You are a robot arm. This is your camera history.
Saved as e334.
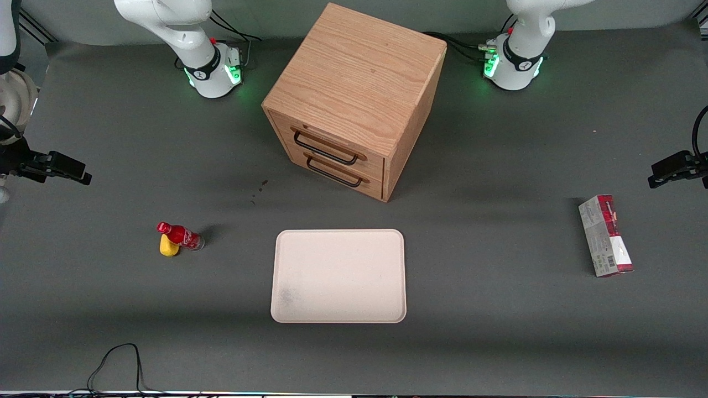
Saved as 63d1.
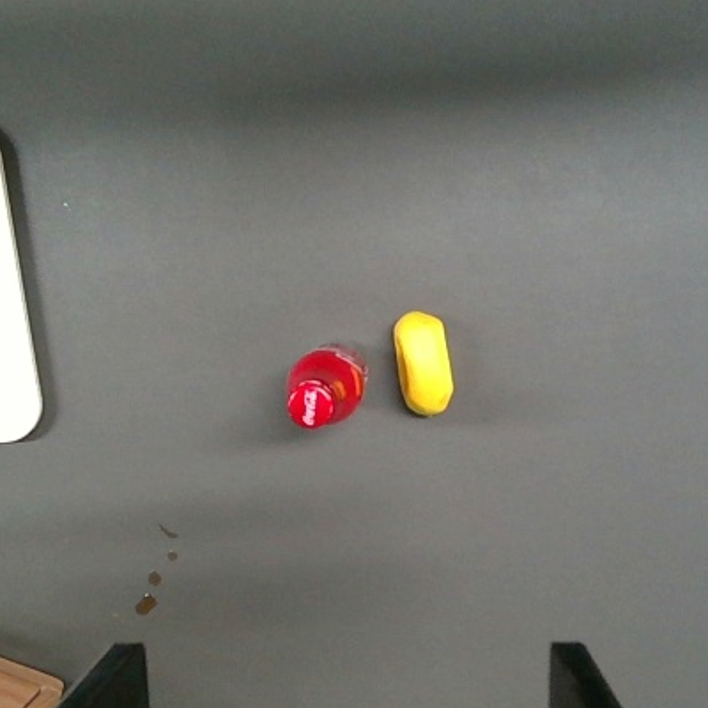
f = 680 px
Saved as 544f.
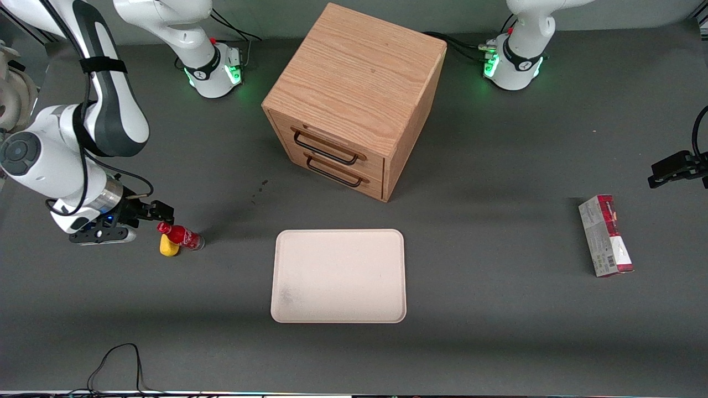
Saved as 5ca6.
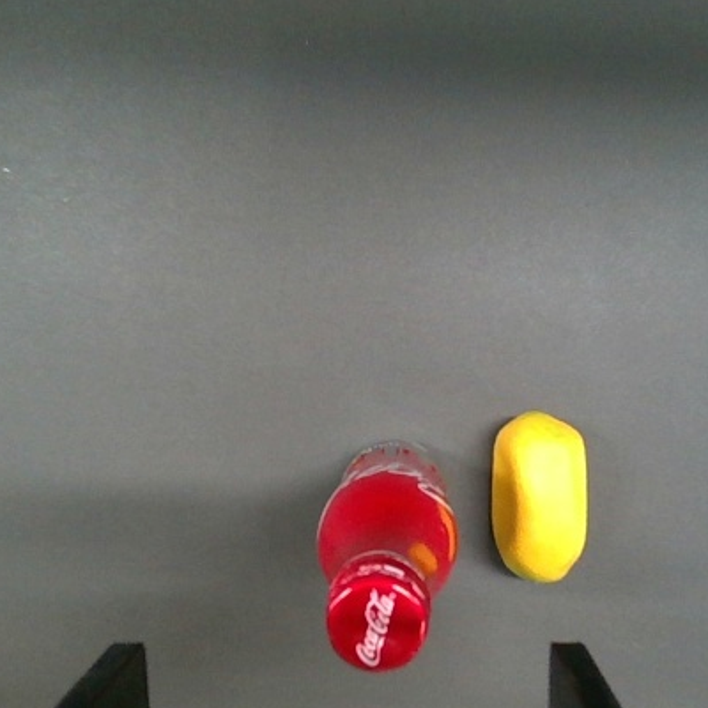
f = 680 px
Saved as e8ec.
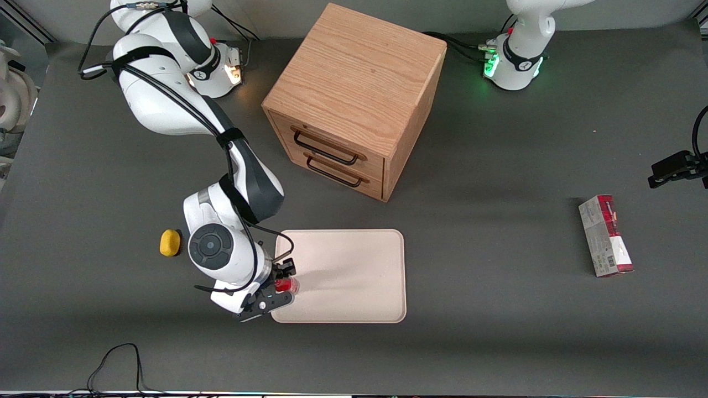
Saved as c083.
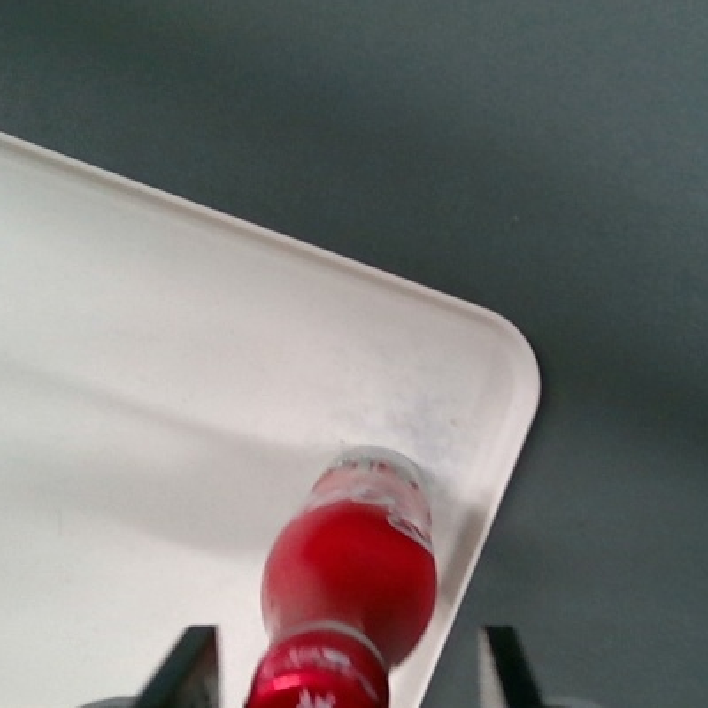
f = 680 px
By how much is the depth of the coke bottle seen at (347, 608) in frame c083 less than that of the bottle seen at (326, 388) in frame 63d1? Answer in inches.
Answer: 9.3
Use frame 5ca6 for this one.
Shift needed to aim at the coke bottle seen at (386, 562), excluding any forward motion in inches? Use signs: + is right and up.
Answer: [+0.4, +0.4]
